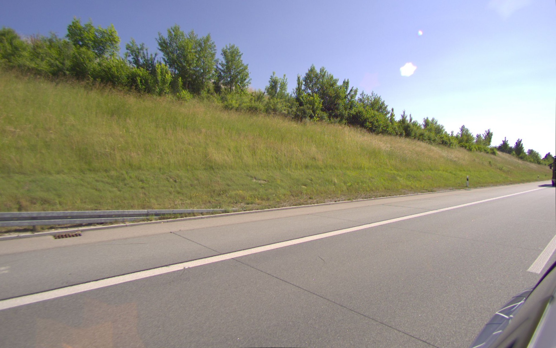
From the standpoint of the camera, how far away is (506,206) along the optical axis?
12.8 meters

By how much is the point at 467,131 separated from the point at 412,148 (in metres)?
48.1

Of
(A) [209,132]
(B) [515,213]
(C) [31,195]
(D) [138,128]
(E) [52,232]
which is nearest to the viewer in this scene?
(E) [52,232]

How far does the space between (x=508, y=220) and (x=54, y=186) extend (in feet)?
46.9

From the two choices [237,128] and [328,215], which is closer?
[328,215]

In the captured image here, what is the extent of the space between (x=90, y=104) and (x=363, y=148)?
21124 mm

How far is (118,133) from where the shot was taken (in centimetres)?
1328

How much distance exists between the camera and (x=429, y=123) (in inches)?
2205

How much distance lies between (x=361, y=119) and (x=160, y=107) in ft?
84.1

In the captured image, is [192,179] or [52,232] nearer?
[52,232]

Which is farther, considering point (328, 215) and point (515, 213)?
point (515, 213)

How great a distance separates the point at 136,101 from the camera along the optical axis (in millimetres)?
16284

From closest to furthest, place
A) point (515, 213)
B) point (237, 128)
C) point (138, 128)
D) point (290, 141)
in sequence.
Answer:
point (515, 213) < point (138, 128) < point (237, 128) < point (290, 141)

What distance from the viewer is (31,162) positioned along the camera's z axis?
9.56 m

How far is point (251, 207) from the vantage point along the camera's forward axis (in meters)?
10.7

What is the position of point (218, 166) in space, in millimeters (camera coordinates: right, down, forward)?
(-2701, -190, 13939)

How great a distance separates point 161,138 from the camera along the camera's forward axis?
14437 mm

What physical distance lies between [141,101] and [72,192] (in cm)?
864

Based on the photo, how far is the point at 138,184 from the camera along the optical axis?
34.6ft

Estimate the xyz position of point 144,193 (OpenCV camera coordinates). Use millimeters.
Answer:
(-4566, 770, 10152)

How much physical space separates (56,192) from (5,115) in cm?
427

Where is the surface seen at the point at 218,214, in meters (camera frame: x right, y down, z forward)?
(-1.87, 1.42, 9.60)

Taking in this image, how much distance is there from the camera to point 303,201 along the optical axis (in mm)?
12744
